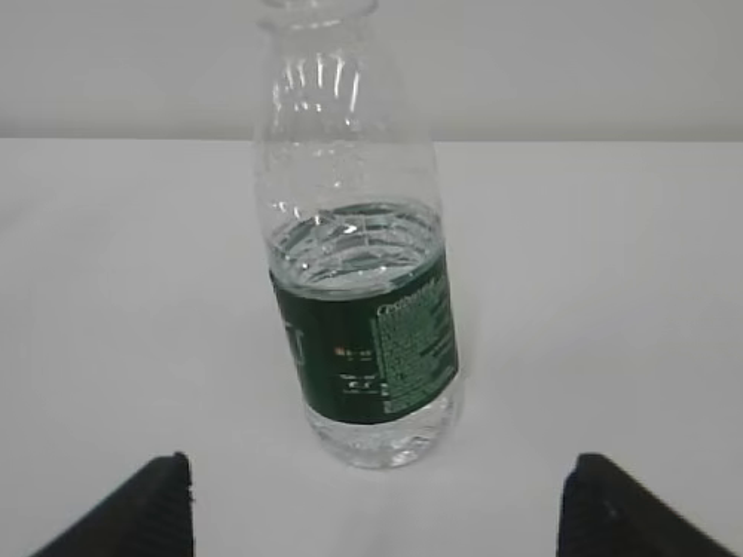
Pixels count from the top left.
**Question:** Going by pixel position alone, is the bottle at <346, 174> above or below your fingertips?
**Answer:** Above

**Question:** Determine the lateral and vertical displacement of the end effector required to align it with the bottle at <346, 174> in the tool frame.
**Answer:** Left by 0.5 cm, up by 2.5 cm

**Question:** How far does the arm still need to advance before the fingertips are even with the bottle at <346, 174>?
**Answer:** 12.0 cm

